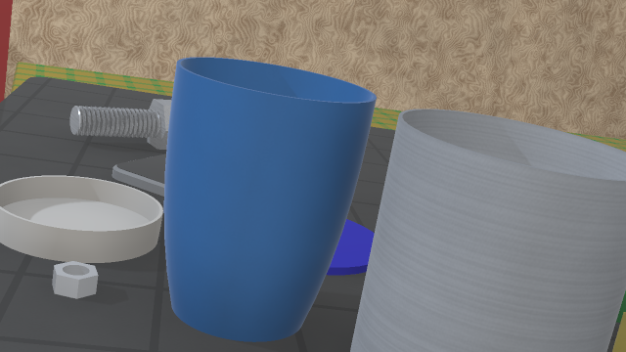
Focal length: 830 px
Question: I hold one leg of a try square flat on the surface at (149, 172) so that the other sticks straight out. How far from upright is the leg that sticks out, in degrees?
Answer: 1

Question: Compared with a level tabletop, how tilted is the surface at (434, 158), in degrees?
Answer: 90

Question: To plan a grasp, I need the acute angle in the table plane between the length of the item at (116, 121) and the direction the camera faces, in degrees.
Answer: 54

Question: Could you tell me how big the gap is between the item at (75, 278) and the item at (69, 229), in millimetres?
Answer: 18

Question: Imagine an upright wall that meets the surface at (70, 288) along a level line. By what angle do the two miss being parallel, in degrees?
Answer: 0

